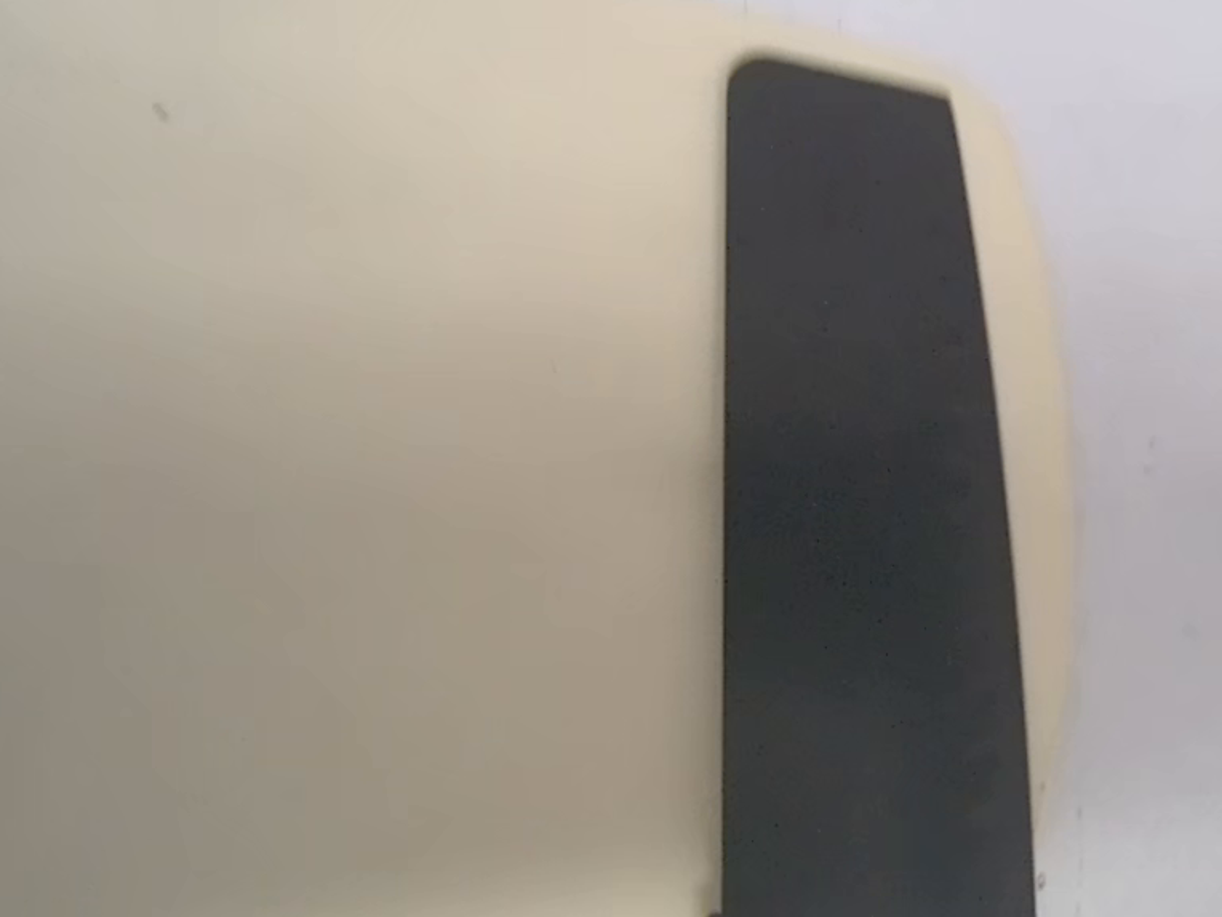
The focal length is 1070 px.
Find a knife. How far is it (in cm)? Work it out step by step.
Position in the image: (880, 797)
Endpoints: (723, 733), (1024, 733)
Size in pixels = 1024 − 723 = 301 px
Real size ≈ 6.7 cm
Distance from the camera = focal length × real size / size in pixels = 1070 × 6.7 / 301 = 23.8 cm
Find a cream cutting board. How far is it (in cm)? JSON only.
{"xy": [123, 631], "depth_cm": 19.6}
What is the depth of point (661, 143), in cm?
25.0
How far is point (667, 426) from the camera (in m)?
0.232
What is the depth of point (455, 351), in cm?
22.5
